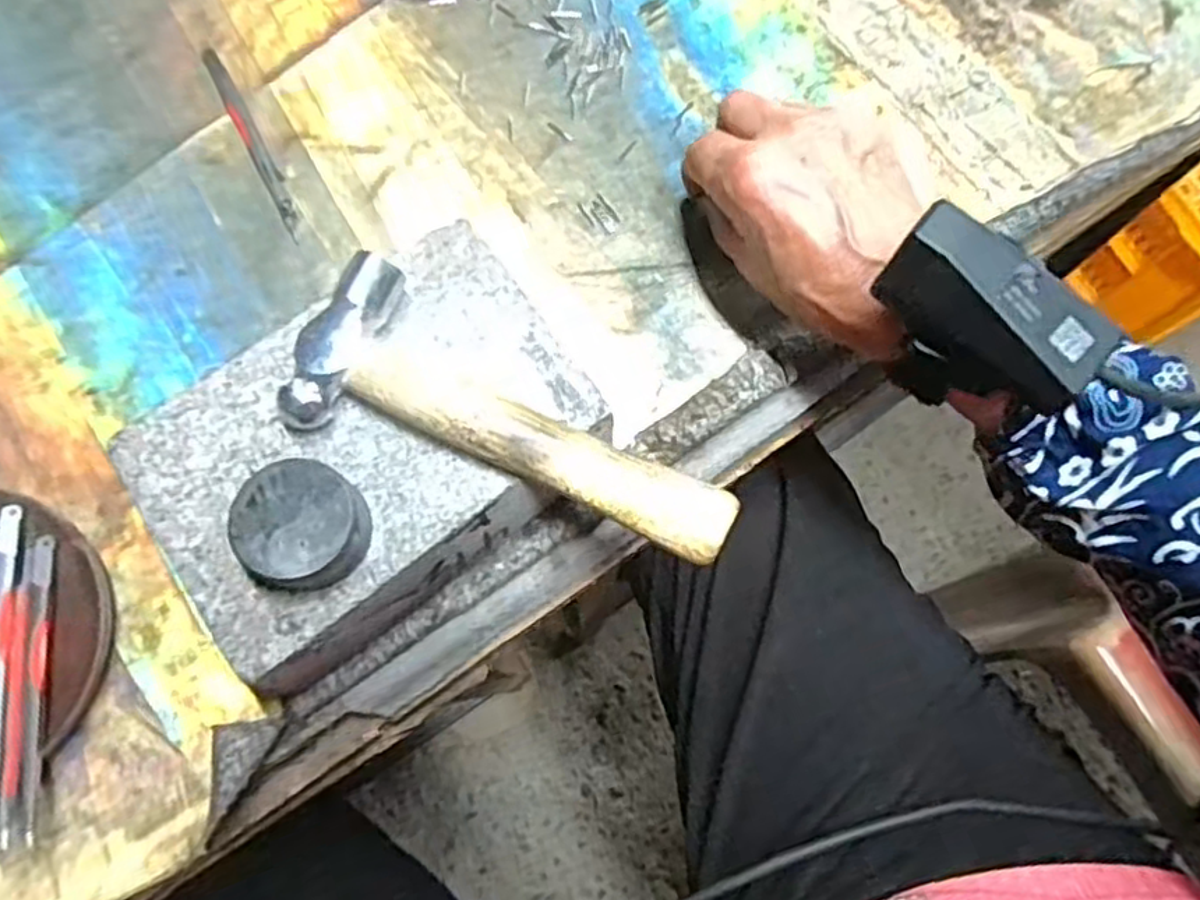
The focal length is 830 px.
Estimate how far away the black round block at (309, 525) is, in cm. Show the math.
Edge pixels: (227, 525), (372, 525)
True size across the line of sight ≈ 4.6 cm
Size in pixels = 372 - 227 = 145 px
Distance = focal length · true size / size in pixels = 830 · 4.6 / 145 = 26.3 cm
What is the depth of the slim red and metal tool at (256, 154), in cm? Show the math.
Edge pixels: (206, 49), (298, 227)
True size across the line of sight ≈ 9.0 cm
Size in pixels = √((298 - 206)² + (227 - 49)²) = 200 px
Distance = focal length · true size / size in pixels = 830 · 9.0 / 200 = 37.4 cm
